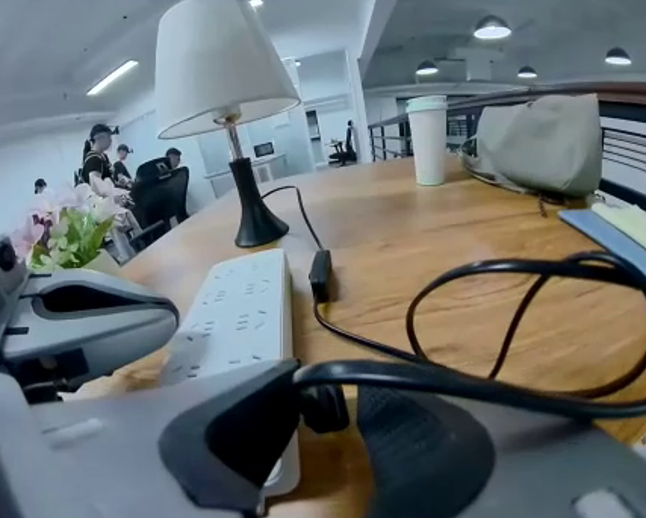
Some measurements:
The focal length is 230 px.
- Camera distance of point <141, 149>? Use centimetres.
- around 366.9 centimetres
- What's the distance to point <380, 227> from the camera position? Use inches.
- around 12.8 inches
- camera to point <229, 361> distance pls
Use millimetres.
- around 130 millimetres
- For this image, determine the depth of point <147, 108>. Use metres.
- around 3.279 metres
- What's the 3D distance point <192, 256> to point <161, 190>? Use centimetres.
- around 149.8 centimetres
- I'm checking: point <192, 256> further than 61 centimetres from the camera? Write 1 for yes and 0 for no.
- 0
